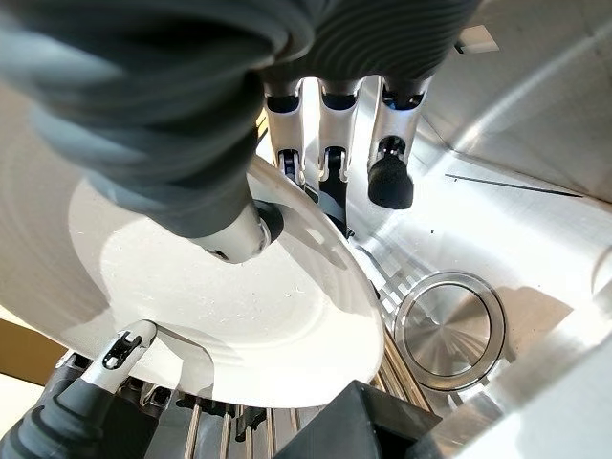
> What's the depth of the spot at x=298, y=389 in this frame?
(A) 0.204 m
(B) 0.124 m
(A) 0.204 m
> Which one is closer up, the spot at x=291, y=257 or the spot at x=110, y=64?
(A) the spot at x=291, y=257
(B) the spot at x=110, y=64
(B) the spot at x=110, y=64
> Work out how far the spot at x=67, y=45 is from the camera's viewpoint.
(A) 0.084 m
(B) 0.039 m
(B) 0.039 m
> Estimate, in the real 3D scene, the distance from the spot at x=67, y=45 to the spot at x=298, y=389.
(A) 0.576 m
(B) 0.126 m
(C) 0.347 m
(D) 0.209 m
(D) 0.209 m
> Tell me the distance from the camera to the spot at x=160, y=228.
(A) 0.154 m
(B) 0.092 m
(A) 0.154 m
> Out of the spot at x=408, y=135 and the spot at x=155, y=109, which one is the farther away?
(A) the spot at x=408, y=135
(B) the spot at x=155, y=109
(A) the spot at x=408, y=135
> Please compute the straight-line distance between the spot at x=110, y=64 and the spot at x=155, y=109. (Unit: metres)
0.008 m
